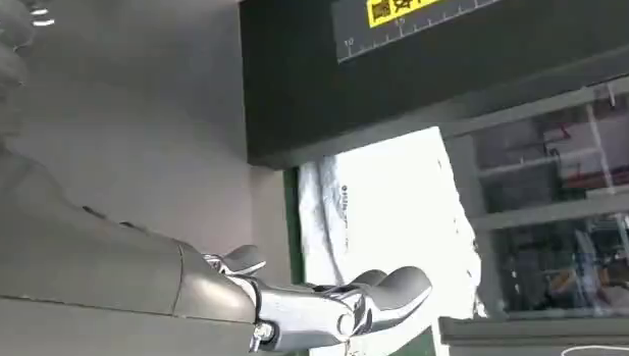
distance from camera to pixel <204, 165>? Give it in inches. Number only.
11.8
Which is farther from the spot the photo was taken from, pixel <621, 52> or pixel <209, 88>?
pixel <209, 88>
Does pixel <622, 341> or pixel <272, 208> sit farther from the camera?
pixel <622, 341>
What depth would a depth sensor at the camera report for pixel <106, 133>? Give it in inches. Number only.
9.6
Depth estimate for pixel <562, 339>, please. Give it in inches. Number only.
75.0
